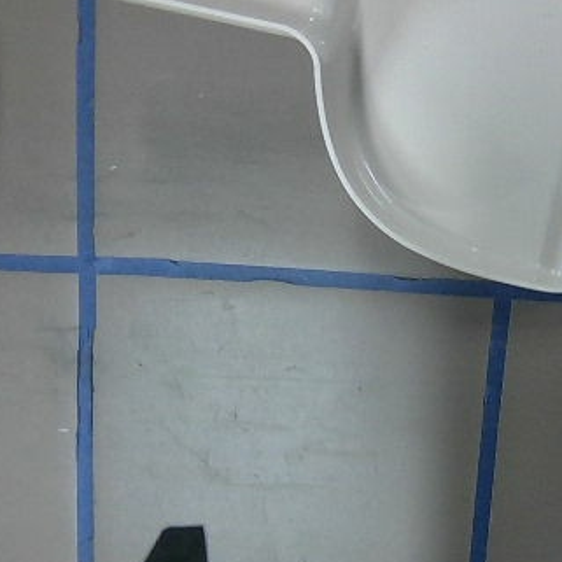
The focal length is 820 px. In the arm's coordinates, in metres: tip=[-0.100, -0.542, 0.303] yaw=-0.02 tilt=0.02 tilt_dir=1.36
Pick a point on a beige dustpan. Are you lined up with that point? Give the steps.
Beige dustpan: pixel (485, 90)
Going straight down, the gripper lands at: (424, 302)
Gap right in the image ~ 0.035 m
Gap up in the image ~ 0.116 m
Image right, in the arm's axes = (cos(yaw), sin(yaw)) = (cos(-0.02), sin(-0.02)) = (1.000, -0.020)
Image up, in the arm's axes = (-sin(yaw), cos(yaw)) = (0.020, 1.000)
Move = gap right * image right + gap up * image up = 0.035 * (1.000, -0.020) + 0.116 * (0.020, 1.000) = (0.037, 0.115) m
New position = tip + move = (-0.100, -0.542) + (0.037, 0.115) = (-0.063, -0.427) m
Distance to move = sqrt(0.037**2 + 0.115**2) = 0.121 m
Lined up (within 0.02 m)? 0.121 >= 0.02, so no
